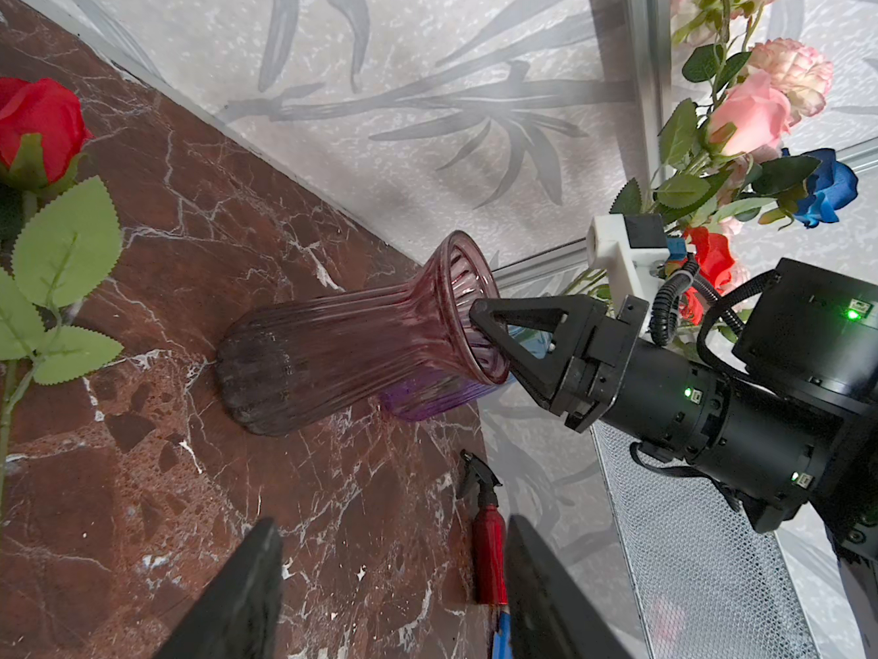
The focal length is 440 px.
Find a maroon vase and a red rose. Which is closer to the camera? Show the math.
Maroon vase: at (309, 356), depth ≈ 32.3 cm
Red rose: at (23, 109), depth ≈ 24.9 cm
Depths: 24.9 < 32.3
Closer to the camera: red rose
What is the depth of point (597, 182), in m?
0.682
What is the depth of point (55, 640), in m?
0.230
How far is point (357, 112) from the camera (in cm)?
49.3
